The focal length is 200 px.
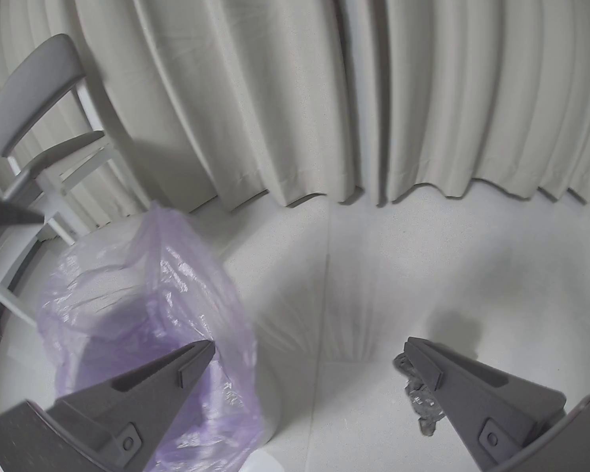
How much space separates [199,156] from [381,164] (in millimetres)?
491

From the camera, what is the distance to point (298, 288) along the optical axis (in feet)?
1.440

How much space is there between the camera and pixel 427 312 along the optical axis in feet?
1.072

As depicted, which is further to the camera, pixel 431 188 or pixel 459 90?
pixel 431 188

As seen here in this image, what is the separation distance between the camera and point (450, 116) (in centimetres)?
36.9

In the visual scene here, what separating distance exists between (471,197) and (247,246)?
689mm

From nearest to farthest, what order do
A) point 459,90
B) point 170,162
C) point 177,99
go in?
point 459,90, point 177,99, point 170,162

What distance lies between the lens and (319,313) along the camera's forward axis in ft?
1.276

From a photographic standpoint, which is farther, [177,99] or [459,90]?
[177,99]

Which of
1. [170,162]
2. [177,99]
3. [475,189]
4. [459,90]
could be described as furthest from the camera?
[170,162]

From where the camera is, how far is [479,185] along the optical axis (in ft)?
1.678

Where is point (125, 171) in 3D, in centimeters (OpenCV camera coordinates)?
(-54.7, -20.7, 53.5)

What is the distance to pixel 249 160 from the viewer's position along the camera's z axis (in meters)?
0.628

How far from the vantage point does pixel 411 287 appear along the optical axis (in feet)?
1.219

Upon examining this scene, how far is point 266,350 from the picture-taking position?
1.182 ft

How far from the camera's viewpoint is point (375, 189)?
499 millimetres

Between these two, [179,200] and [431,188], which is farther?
[179,200]

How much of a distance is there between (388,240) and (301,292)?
0.242 meters

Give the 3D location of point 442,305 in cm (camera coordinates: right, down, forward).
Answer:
(28.4, 13.4, 32.6)

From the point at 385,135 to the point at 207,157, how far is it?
47.4cm

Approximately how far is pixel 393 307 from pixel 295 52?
0.572m

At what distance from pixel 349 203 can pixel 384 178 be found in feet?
0.442

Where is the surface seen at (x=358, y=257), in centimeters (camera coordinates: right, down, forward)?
(14.5, 5.0, 45.5)
